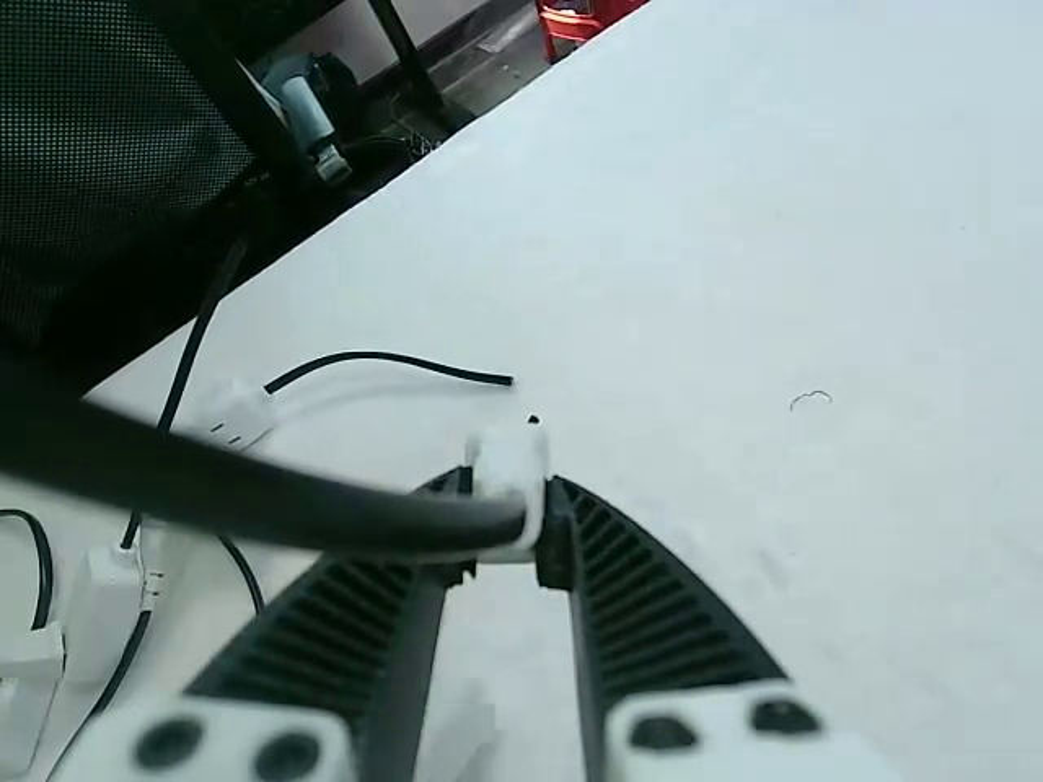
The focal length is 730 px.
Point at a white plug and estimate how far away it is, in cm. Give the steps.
Position in the image: (237, 416)
Edge pixels: (208, 401), (264, 434)
Span in the image = sqrt((264 - 208)^2 + (434 - 401)^2) = 65 px
Actual span ≈ 2.9 cm
Distance from the camera = focal length * actual span / span in the image = 730 * 2.9 / 65 = 32.6 cm
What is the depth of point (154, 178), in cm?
58.4
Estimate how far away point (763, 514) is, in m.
0.24
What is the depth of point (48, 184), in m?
0.54
